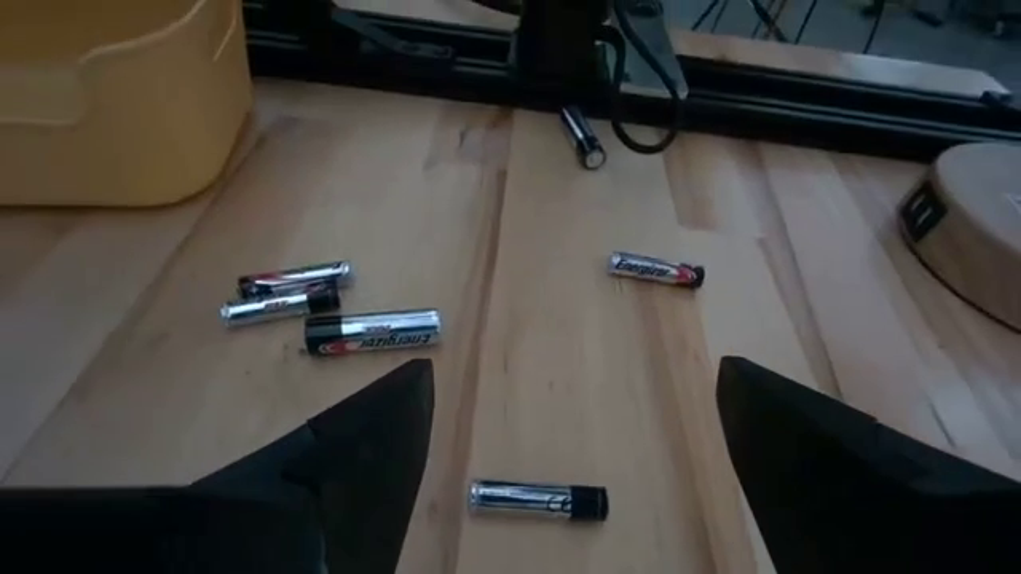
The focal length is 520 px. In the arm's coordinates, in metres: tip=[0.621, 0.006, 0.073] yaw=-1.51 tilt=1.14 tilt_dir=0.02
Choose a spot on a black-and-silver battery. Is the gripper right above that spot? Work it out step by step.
Black-and-silver battery: at (559, 501)
Spot straight below the gripper: (527, 513)
Gap right in the image: about 0.010 m
Gap up in the image: about 0.004 m
Image right, in the arm's axes = (cos(yaw), sin(yaw)) = (cos(-1.51), sin(-1.51)) = (0.061, -0.998)
Image up, in the arm's axes = (-sin(yaw), cos(yaw)) = (0.998, 0.061)
Move = gap right * image right + gap up * image up = 0.010 * (0.061, -0.998) + 0.004 * (0.998, 0.061) = (0.005, -0.010) m
Target = tip + move = (0.621, 0.006) + (0.005, -0.010) = (0.626, -0.004) m
Length of the move = sqrt(0.005^2 + (-0.010)^2) = 0.011 m
Lined up (within 0.02 m)? 0.011 < 0.02, so yes
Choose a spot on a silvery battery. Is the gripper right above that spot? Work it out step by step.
Silvery battery: at (284, 281)
Spot straight below the gripper: (527, 513)
Gap right in the image: about -0.097 m
Gap up in the image: about 0.085 m
Image right, in the arm's axes = (cos(yaw), sin(yaw)) = (cos(-1.51), sin(-1.51)) = (0.061, -0.998)
Image up, in the arm's axes = (-sin(yaw), cos(yaw)) = (0.998, 0.061)
Move = gap right * image right + gap up * image up = -0.097 * (0.061, -0.998) + 0.085 * (0.998, 0.061) = (0.079, 0.102) m
Target = tip + move = (0.621, 0.006) + (0.079, 0.102) = (0.700, 0.108) m
Length of the move = sqrt(0.079^2 + 0.102^2) = 0.129 m
Lined up (within 0.02 m)? 0.129 >= 0.02, so no
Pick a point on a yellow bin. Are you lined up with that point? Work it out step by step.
Yellow bin: at (125, 82)
Spot straight below the gripper: (527, 513)
Gap right in the image: about -0.153 m
Gap up in the image: about 0.123 m
Image right, in the arm's axes = (cos(yaw), sin(yaw)) = (cos(-1.51), sin(-1.51)) = (0.061, -0.998)
Image up, in the arm's axes = (-sin(yaw), cos(yaw)) = (0.998, 0.061)
Move = gap right * image right + gap up * image up = -0.153 * (0.061, -0.998) + 0.123 * (0.998, 0.061) = (0.113, 0.160) m
Target = tip + move = (0.621, 0.006) + (0.113, 0.160) = (0.734, 0.166) m
Length of the move = sqrt(0.113^2 + 0.160^2) = 0.196 m
Lined up (within 0.02 m)? 0.196 >= 0.02, so no
